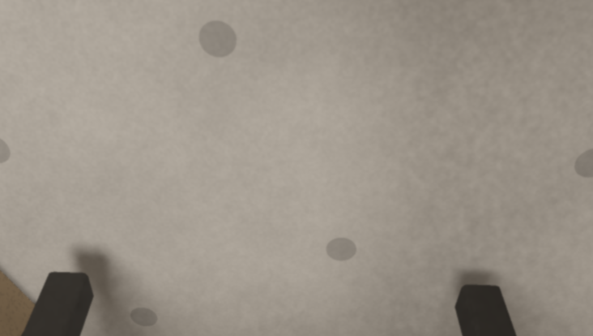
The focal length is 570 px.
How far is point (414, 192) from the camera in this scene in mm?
128

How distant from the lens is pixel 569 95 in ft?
0.37

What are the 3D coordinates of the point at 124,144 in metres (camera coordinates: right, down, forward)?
(-0.038, -0.005, 0.124)

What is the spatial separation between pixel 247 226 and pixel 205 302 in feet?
0.10

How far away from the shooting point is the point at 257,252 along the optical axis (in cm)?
13.9

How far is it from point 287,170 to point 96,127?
4.2cm

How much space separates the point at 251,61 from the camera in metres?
0.11

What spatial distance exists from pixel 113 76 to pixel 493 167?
8.2cm

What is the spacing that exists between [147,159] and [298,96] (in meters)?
0.04

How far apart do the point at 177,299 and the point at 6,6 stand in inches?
3.18

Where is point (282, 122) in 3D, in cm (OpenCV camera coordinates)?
(-0.3, -1.0, 11.9)

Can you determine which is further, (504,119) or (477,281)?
(477,281)

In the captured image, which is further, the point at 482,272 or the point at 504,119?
the point at 482,272

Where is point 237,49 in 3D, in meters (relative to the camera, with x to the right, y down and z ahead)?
(-0.011, -0.023, 0.111)

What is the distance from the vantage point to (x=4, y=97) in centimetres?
11.9

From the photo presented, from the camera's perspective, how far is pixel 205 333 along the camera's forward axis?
0.16 metres

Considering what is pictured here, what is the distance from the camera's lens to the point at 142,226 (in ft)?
0.45

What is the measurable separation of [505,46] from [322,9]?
0.04m

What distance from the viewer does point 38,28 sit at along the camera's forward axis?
11.0 centimetres

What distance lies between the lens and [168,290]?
148mm
